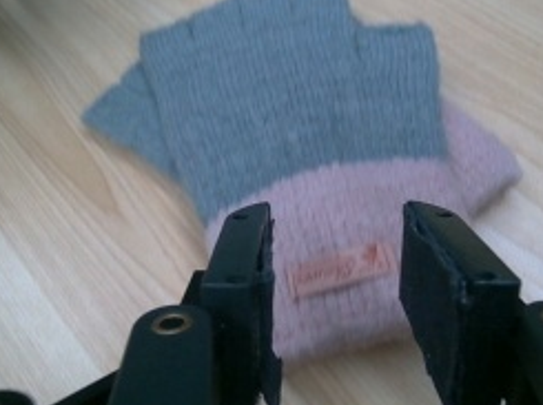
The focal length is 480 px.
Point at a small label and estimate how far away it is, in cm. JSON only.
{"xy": [357, 264], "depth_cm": 13.7}
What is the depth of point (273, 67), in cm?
19.0
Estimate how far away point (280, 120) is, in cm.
17.1
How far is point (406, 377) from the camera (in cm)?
15.6
